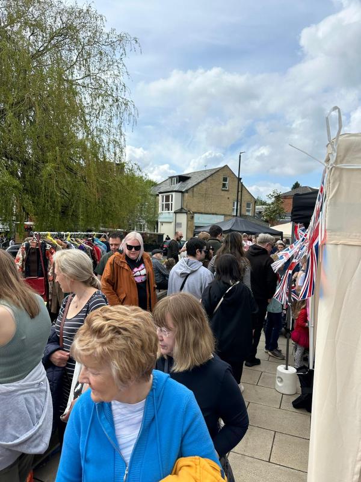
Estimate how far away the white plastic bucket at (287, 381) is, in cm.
409.8
